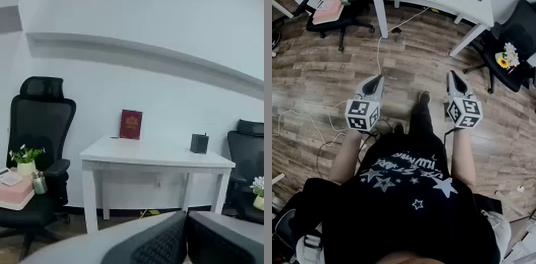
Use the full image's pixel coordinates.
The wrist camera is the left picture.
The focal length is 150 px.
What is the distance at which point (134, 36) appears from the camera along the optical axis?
1.06 metres

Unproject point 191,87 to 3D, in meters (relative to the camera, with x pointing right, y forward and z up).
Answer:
(0.498, 1.244, 0.397)

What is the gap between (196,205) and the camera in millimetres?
1375

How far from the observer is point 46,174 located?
73.9 cm

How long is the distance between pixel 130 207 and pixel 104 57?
1310mm

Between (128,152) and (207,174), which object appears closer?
(128,152)

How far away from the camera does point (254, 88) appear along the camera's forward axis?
1233 mm

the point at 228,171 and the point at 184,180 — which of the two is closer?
the point at 228,171

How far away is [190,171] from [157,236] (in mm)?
725

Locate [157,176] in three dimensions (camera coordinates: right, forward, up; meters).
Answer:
(0.207, 1.330, -0.394)

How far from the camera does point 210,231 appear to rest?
0.07 metres

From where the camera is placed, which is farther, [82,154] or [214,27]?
[214,27]

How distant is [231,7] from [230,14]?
3.73 inches

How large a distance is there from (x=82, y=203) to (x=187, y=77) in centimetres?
145.3

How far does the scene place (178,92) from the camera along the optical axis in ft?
4.10

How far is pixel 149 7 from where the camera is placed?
102.7 centimetres

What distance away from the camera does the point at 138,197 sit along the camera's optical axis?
4.451 feet
